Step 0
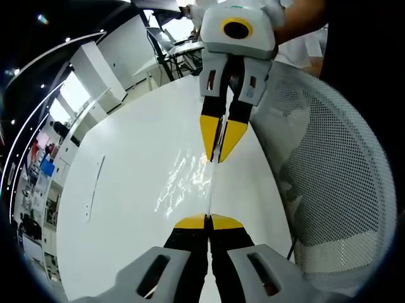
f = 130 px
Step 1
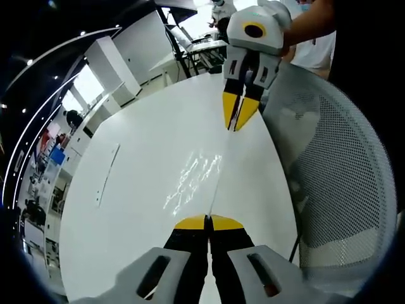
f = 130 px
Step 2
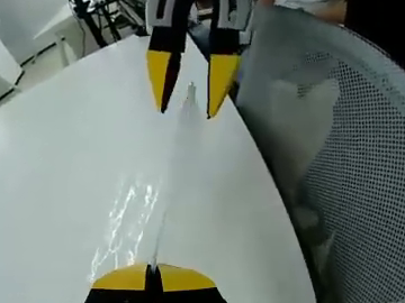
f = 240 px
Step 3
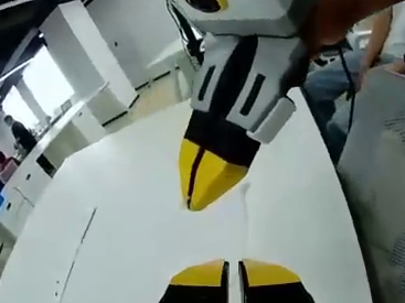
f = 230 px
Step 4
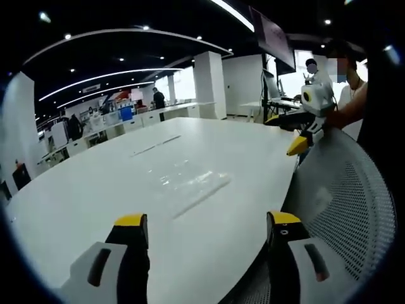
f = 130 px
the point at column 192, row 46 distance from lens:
3456 millimeters
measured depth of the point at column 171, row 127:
1008 millimeters
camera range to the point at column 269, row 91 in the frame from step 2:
311 millimeters
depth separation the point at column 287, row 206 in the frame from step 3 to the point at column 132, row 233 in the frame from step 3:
122 millimeters
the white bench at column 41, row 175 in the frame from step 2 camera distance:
384 millimeters
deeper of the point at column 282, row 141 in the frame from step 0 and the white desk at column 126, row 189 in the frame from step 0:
the white desk at column 126, row 189 in the frame from step 0
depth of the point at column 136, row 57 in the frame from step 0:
3032 millimeters
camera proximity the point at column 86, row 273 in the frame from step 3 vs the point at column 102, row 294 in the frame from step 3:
the point at column 102, row 294 in the frame from step 3
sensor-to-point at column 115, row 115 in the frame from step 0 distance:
724 millimeters
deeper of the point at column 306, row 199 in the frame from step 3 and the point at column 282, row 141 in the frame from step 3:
the point at column 282, row 141 in the frame from step 3
